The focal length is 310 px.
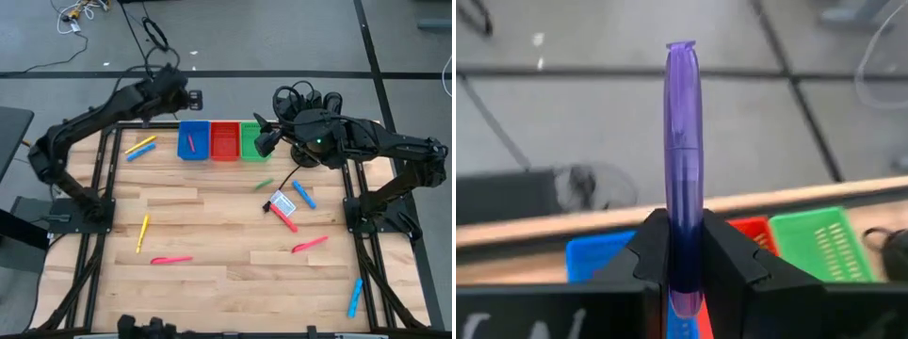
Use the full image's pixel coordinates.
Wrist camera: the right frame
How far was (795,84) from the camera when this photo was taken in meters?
1.959

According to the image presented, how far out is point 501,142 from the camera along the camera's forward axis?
1229 mm

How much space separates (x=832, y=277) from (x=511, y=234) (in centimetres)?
40.3

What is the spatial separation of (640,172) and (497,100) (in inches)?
28.44

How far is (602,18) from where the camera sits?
1726 millimetres

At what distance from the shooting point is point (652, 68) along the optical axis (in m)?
1.667

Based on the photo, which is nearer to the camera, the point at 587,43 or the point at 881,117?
the point at 587,43

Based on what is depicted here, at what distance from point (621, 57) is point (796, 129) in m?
1.055

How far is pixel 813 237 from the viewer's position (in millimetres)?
439

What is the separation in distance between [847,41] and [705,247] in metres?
2.745

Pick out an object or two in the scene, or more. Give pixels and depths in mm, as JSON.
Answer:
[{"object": "purple marker", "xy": [683, 142], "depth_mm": 93}]

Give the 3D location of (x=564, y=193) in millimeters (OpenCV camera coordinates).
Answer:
(-487, 99, 1214)

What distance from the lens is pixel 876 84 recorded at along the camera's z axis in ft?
7.268

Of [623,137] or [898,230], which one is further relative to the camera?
[623,137]

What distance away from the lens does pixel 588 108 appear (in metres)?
1.428

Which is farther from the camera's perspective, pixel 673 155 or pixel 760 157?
pixel 760 157

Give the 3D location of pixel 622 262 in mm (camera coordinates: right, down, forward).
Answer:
(-13, 20, 66)

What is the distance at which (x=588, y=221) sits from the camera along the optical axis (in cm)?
35.1
